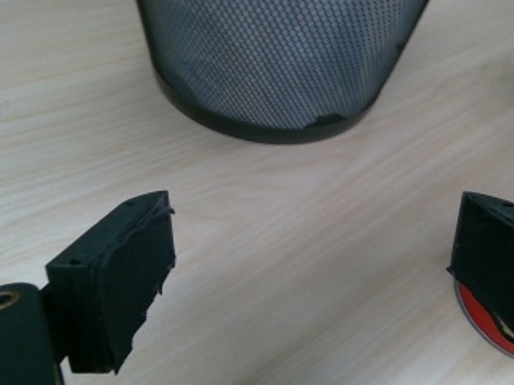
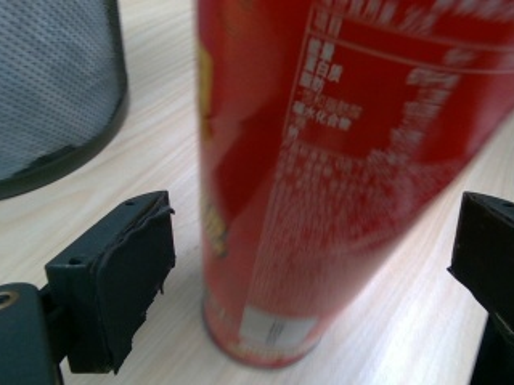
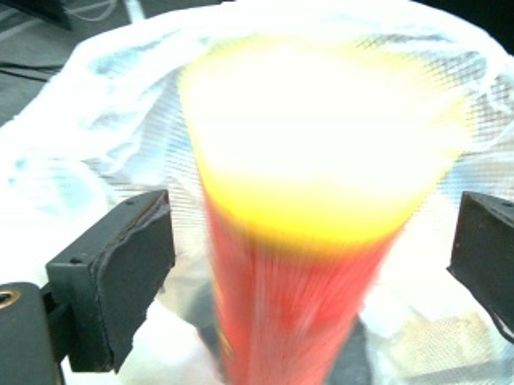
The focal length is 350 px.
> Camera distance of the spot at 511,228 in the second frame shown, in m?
0.071 m
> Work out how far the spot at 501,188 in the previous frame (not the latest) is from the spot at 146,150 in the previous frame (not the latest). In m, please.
0.275 m
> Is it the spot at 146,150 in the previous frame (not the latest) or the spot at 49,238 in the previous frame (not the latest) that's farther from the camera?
The spot at 146,150 in the previous frame (not the latest)
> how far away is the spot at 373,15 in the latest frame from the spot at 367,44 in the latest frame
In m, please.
0.015 m
